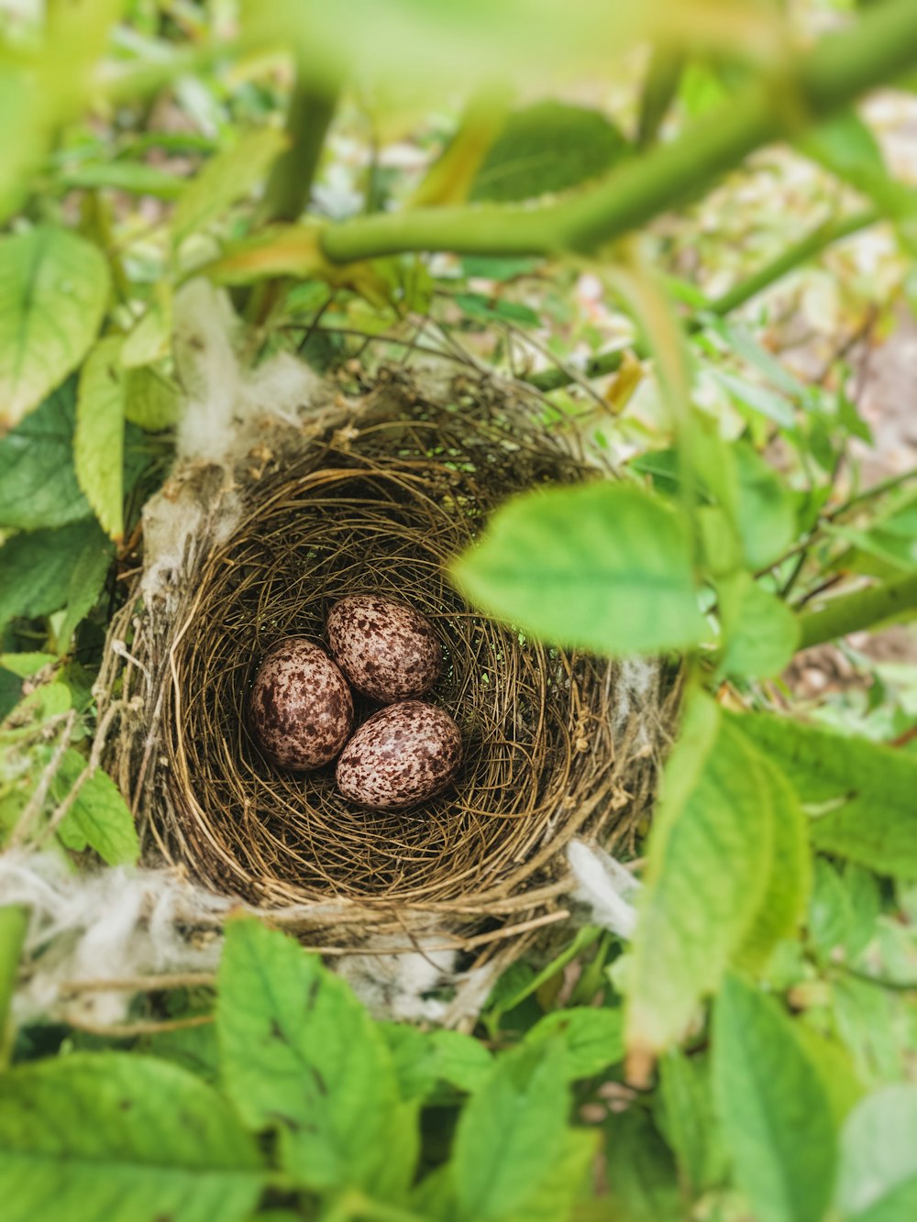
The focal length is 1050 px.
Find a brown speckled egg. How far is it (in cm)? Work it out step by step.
Location: (300, 705)
Edge pixels: (292, 637), (307, 770)
Span in the image = √((307 - 292)² + (770 - 637)²) = 134 px
Physical span ≈ 2.2 cm
Distance = focal length · physical span / span in the image = 1050 · 2.2 / 134 = 17.2 cm
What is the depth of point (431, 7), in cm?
5.8
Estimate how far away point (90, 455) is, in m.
0.099
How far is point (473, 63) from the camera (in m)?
0.057
